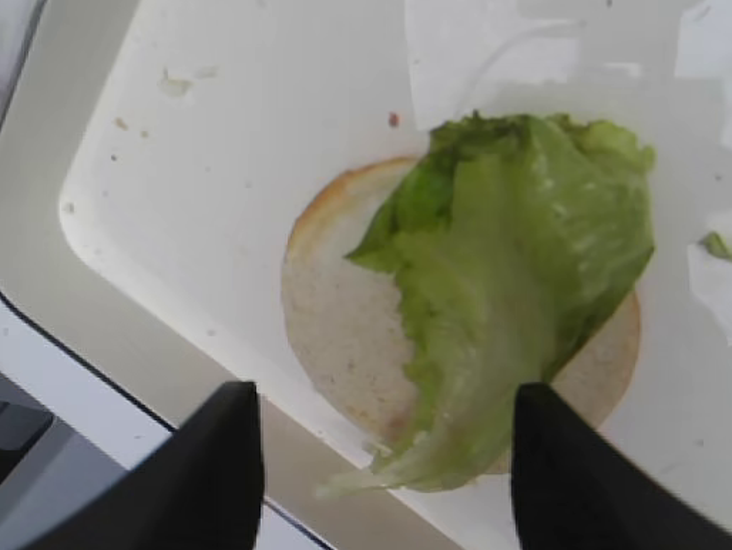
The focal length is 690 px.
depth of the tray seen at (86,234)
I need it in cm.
22.6 cm
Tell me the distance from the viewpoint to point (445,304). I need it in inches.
6.5 in
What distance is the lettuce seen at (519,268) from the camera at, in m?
0.149 m
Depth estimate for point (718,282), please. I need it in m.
0.168 m
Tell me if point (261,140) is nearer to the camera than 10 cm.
No
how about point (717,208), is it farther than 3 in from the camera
Yes
